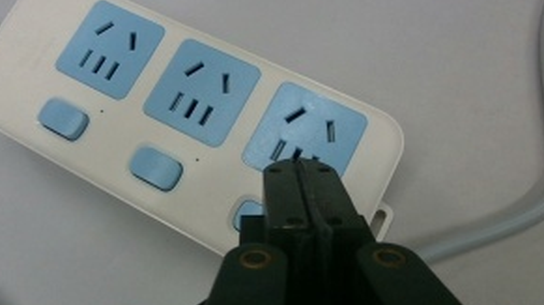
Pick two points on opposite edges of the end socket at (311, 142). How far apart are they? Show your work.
Actual size: about 3.3 cm
Endpoints: (263, 119), (349, 160)
Size in the image = sqrt((349 - 263)^2 + (160 - 119)^2) = 95 px
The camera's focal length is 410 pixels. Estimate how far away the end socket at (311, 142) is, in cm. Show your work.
Distance = focal length * actual size / size in the image = 410 * 3.3 / 95 = 14.2 cm
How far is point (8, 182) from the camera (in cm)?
17.7
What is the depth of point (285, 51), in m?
0.182
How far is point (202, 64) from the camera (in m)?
0.152
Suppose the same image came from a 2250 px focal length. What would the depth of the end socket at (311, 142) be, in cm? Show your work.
Distance = focal length * actual size / size in the image = 2250 * 3.3 / 95 = 78.2 cm
